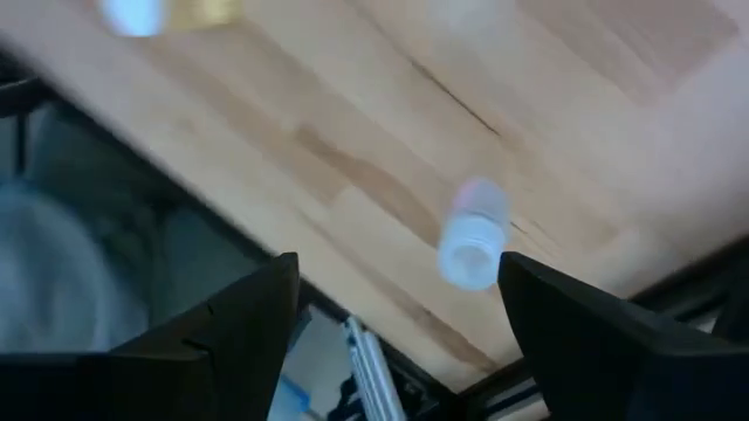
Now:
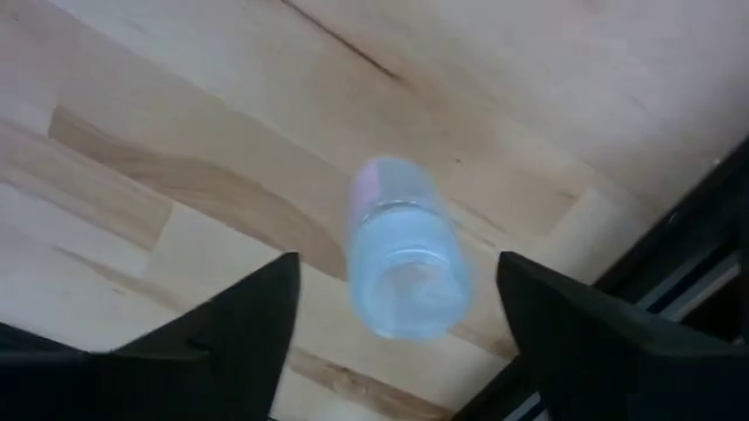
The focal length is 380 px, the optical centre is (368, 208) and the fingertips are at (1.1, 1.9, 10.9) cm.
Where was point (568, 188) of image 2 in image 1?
[613, 225]
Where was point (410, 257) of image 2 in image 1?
[473, 244]
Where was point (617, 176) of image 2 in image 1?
[654, 225]
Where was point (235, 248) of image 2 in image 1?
[375, 217]
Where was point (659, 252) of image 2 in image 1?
[679, 288]
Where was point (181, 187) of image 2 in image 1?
[355, 176]
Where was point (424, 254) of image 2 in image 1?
[482, 244]
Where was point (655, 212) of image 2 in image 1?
[684, 259]
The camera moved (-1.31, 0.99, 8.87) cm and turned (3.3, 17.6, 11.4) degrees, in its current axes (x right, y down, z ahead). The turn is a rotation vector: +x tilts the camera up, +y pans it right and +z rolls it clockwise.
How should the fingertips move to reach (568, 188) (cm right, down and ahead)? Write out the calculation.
Same point in image 1: (613, 225)
Lens distortion: small
Corrected for the turn = (613, 225) rotated by (-3.3, -17.6, -11.4) degrees = (473, 211)
Parallax in x = 473 - 568 = -95 px
Pixels from centre = 473 - 368 = 105 px
Depth = (focal length × move right - pixels from centre × move ahead) / parallax = (380 × (-1.31) - 105 × 8.87) / (-95) = (-497.8 - 931.35) / (-95) = -1429.15 / (-95) = 15.0 cm
Right of the camera = (x - centre x) × depth / focal length = (568 - 368) × 15.0 / 380 = 7.9 cm
Down from the camera = (y - centre y) × depth / focal length = (188 - 208) × 15.0 / 380 = -0.8 cm
Offset = (right, down, depth) - fingertips = (7.9, -0.8, 15.0) - (1.1, 1.9, 10.9) = (6.8, -2.7, 4.1) cm
Would closing now pinch that exact spot? no
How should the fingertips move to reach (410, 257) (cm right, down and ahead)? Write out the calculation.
Same point in image 1: (473, 244)
Lens distortion: small
Corrected for the turn = (473, 244) rotated by (-3.3, -17.6, -11.4) degrees = (362, 255)
Parallax in x = 362 - 410 = -48 px
Pixels from centre = 362 - 368 = -6 px
Depth = (focal length × move right - pixels from centre × move ahead) / parallax = (380 × (-1.31) - (-6) × 8.87) / (-48) = (-497.8 - (-53.22)) / (-48) = -444.58 / (-48) = 9.3 cm
Right of the camera = (x - centre x) × depth / focal length = (410 - 368) × 9.3 / 380 = 1.0 cm
Down from the camera = (y - centre y) × depth / focal length = (257 - 208) × 9.3 / 380 = 1.2 cm
Offset = (right, down, depth) - fingertips = (1.0, 1.2, 9.3) - (1.1, 1.9, 10.9) = (-0.1, -0.7, -1.6) cm
Would closing now pinch that exact spot? maybe
